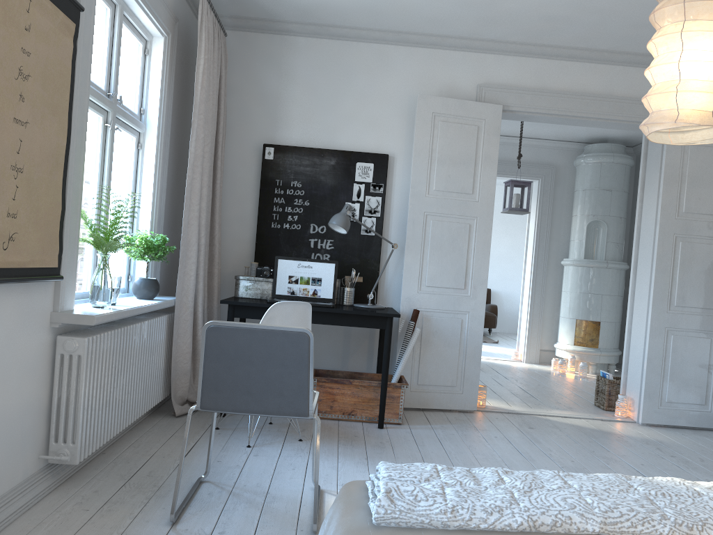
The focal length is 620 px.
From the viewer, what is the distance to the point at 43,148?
2321mm

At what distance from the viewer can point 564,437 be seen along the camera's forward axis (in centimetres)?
419

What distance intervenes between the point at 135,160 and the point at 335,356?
2.03m

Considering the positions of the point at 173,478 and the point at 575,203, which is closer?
the point at 173,478

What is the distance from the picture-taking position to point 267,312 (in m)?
3.38

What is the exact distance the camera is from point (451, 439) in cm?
390

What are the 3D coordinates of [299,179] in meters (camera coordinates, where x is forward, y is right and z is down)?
(4.66, -0.43, -0.75)

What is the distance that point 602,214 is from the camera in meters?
7.27

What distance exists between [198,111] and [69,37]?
136 cm

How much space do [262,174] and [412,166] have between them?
44.3 inches

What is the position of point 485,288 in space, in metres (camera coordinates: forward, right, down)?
(4.69, 0.98, 0.07)

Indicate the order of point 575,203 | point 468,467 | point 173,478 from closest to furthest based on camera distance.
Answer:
point 173,478
point 468,467
point 575,203

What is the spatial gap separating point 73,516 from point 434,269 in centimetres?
296

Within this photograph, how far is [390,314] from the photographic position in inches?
156

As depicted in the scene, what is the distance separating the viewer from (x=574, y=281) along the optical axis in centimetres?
738

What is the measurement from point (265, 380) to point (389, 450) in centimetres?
143

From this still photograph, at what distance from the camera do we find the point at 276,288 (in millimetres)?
4342

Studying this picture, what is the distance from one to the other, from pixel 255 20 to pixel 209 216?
1.54 metres

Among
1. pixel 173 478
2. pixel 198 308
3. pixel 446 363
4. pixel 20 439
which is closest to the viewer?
pixel 20 439

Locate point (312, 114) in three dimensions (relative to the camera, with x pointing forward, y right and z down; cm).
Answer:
(470, -33, -125)

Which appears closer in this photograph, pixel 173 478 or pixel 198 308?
pixel 173 478

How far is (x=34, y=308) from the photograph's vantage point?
243 centimetres

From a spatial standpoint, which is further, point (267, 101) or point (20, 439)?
point (267, 101)
